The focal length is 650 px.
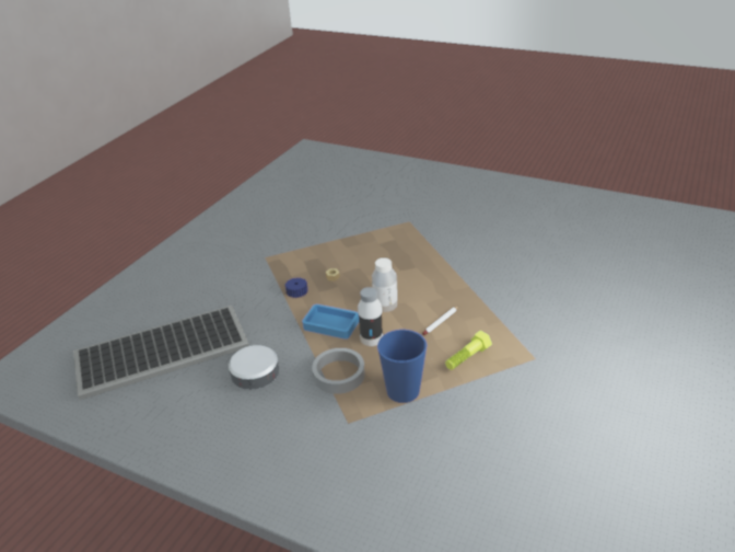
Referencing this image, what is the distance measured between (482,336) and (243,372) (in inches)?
16.91

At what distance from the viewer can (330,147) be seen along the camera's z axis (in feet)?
6.440

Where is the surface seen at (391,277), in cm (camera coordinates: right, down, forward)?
(4.6, 0.3, 125.8)

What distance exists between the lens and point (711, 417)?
1028mm

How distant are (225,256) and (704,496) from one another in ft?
3.466

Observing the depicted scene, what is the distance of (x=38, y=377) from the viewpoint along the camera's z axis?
1.195 metres

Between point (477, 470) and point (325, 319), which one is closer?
point (477, 470)

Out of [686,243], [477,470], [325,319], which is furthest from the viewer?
[686,243]

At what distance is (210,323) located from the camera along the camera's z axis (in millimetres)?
1269

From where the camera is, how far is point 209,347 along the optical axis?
1.210 m

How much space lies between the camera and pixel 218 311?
4.260 feet

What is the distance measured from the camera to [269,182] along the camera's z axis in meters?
1.790

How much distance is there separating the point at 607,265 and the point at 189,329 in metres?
0.880

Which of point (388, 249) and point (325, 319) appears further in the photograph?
point (388, 249)

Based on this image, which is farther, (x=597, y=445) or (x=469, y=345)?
(x=469, y=345)

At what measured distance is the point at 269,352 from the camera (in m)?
1.164

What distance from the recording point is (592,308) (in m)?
1.271

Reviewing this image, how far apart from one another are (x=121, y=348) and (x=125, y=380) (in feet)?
0.296

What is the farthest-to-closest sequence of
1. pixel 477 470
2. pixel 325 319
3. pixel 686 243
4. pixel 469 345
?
1. pixel 686 243
2. pixel 325 319
3. pixel 469 345
4. pixel 477 470

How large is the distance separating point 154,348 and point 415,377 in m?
0.499

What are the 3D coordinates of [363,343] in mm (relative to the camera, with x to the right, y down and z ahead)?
(-7, 126, 1219)

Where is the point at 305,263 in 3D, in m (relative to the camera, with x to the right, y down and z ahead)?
(-0.138, -0.028, 1.453)

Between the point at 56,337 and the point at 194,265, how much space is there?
319 mm
